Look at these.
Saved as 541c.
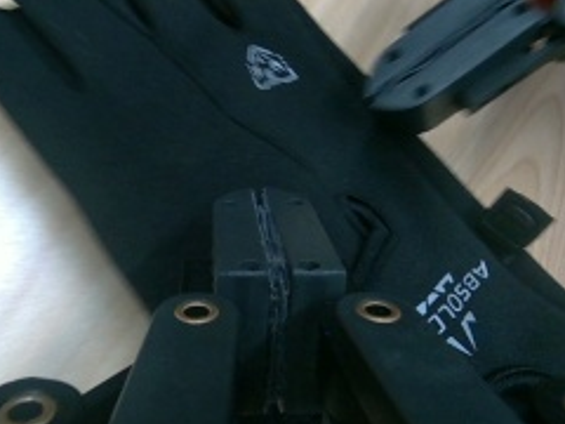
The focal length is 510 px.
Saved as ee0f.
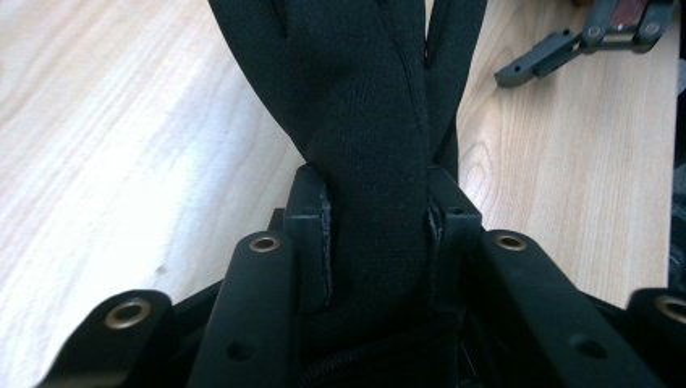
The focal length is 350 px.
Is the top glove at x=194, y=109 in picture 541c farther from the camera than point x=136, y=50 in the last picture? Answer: No
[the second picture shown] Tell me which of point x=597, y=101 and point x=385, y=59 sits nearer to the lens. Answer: Point x=385, y=59
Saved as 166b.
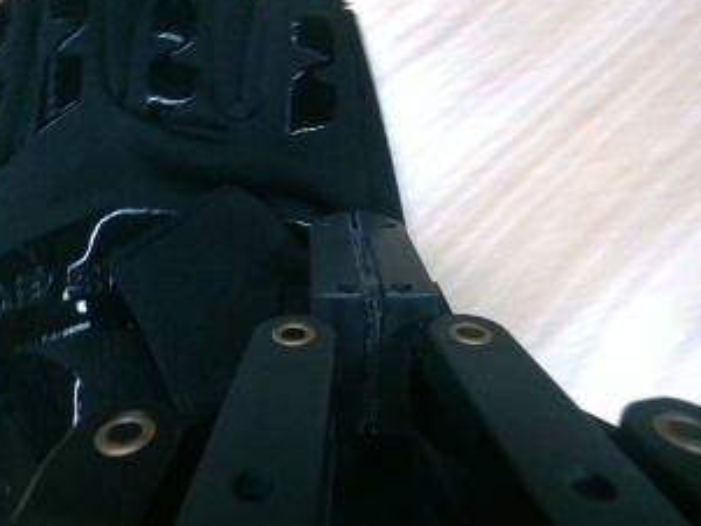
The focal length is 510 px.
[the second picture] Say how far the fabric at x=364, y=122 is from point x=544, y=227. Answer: 14.4 centimeters
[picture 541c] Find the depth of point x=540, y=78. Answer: 22.6 centimeters
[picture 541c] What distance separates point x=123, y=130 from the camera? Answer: 11.2 centimeters
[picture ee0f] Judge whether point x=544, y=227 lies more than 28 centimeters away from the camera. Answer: No
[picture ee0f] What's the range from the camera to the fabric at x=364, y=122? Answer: 8.9 centimeters
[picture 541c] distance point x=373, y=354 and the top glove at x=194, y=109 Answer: 7.9 centimeters
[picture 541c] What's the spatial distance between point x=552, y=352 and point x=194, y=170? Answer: 8.9 centimeters
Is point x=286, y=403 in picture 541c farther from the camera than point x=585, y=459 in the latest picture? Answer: Yes
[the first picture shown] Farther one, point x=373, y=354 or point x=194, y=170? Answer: Point x=194, y=170
